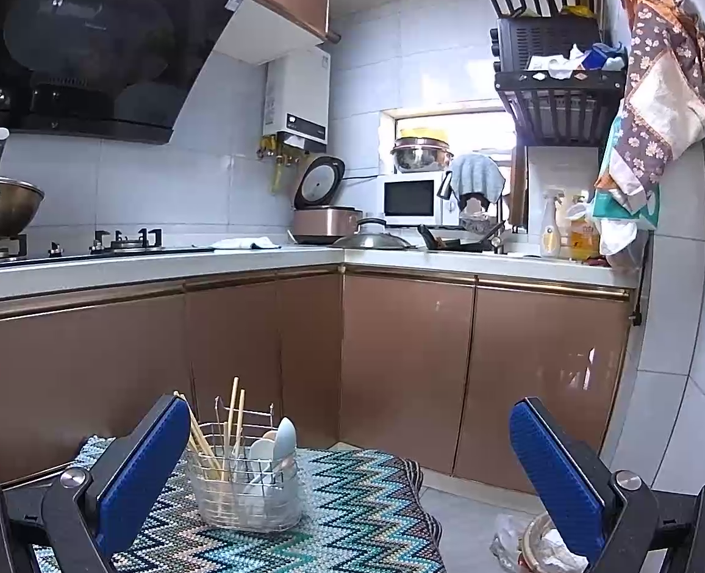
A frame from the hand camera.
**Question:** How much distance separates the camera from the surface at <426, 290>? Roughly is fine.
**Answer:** 110 centimeters.

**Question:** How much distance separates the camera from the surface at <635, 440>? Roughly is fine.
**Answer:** 64 centimeters.

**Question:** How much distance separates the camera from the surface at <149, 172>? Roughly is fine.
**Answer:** 117 centimeters.

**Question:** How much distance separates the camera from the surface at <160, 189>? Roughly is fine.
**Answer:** 122 centimeters.

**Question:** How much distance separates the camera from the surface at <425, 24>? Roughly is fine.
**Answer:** 155 centimeters.

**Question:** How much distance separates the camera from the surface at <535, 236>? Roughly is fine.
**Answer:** 141 centimeters.

